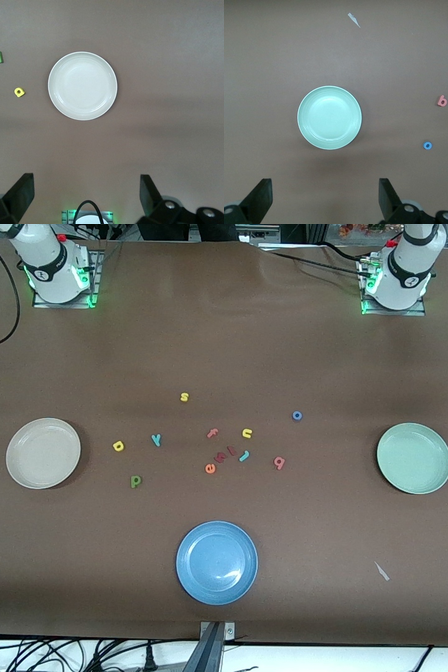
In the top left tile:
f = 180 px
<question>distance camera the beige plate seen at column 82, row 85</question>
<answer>Estimated at 537 mm.</answer>
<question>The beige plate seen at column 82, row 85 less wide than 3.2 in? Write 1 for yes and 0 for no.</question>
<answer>0</answer>
